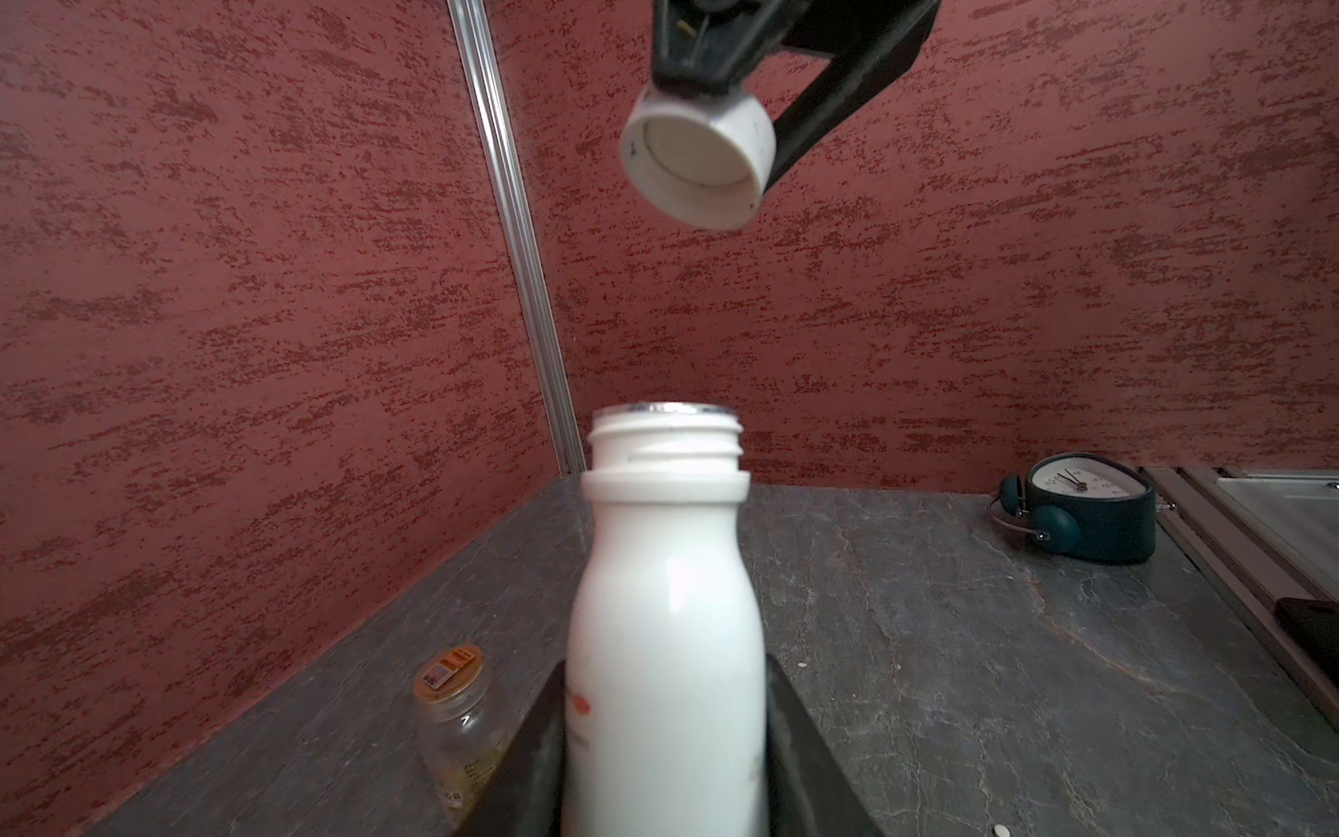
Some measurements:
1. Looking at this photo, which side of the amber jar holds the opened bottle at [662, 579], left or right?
Right.
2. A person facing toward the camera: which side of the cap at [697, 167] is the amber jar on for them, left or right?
Right.
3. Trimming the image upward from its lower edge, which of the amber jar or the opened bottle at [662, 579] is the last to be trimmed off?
The opened bottle.
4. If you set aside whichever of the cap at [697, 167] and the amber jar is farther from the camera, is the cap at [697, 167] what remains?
Yes.
